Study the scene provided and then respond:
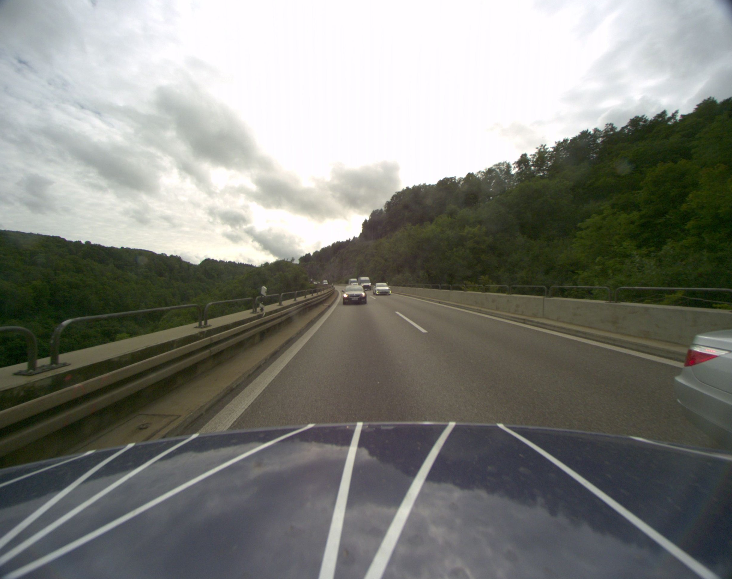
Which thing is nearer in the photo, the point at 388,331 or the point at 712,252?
the point at 388,331

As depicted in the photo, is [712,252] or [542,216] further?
[542,216]

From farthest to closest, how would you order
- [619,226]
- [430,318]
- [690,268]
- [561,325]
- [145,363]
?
[619,226] > [690,268] > [430,318] > [561,325] > [145,363]

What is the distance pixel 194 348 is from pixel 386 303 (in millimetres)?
16768

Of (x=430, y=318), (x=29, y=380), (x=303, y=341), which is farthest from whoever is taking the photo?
(x=430, y=318)

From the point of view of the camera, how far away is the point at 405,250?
6431cm

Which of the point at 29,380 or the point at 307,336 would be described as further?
the point at 307,336

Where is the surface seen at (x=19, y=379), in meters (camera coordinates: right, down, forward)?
(-2.71, 0.70, 2.09)

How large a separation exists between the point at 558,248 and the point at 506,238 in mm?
13952

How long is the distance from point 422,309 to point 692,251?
1625cm

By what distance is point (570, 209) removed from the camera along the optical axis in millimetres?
69544

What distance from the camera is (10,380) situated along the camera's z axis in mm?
2050

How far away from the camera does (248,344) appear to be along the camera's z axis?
6.15 m

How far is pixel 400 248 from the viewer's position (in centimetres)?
6976

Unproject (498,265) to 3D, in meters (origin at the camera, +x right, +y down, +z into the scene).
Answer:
(27.52, -4.88, 57.34)

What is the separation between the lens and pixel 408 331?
9.07 m

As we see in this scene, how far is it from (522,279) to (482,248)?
56.3 ft

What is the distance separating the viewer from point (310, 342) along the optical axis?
791 cm

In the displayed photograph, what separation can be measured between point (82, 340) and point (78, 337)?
0.15ft

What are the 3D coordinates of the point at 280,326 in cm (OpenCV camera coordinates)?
(-275, 119, 871)

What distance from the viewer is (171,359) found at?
367 cm

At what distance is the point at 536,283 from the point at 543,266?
582cm

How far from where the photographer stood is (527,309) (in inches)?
409
